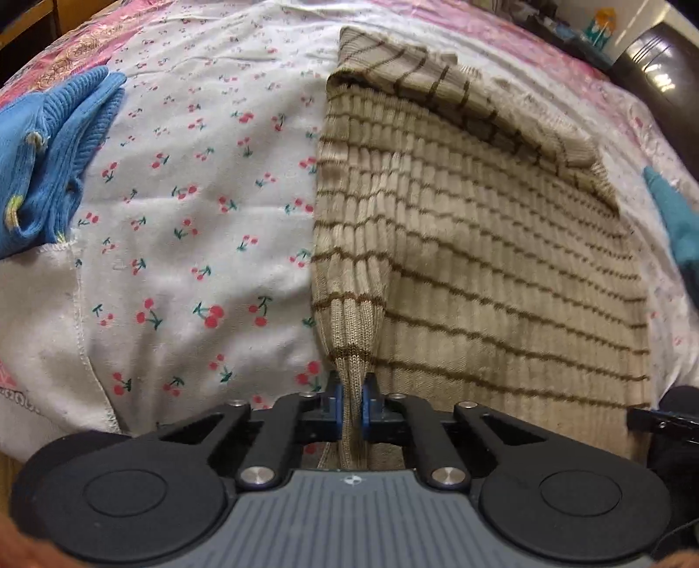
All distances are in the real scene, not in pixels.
Q1. The spot at pixel column 155, row 234 to the spot at pixel column 424, row 65, how far?
A1. 30.0 cm.

Q2. distance from camera to the spot at pixel column 424, row 65?
A2. 26.6 cm.

Q3. Checking: how far is the spot at pixel column 440, row 213 from my camera right now?
A3. 21.4 cm.

Q4. Let me know the depth of the spot at pixel column 138, row 357.
A4. 15.0 cm.

Q5. depth of the spot at pixel column 242, row 350
A5. 16.6 cm.

